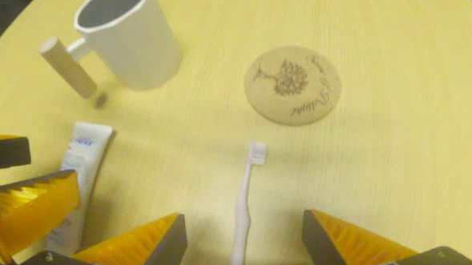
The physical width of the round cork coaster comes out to 100 mm.
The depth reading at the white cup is 188 mm.
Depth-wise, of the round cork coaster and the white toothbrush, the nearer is the white toothbrush.
